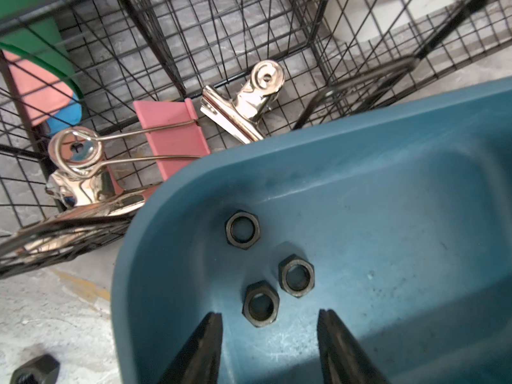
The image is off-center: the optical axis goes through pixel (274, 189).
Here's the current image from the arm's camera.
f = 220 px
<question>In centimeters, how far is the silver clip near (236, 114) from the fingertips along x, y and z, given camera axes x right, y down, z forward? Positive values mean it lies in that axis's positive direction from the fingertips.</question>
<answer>(-2.1, -9.7, 3.4)</answer>
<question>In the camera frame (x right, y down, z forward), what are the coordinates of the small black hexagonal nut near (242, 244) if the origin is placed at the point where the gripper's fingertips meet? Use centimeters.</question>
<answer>(-1.6, -2.4, 3.2)</answer>
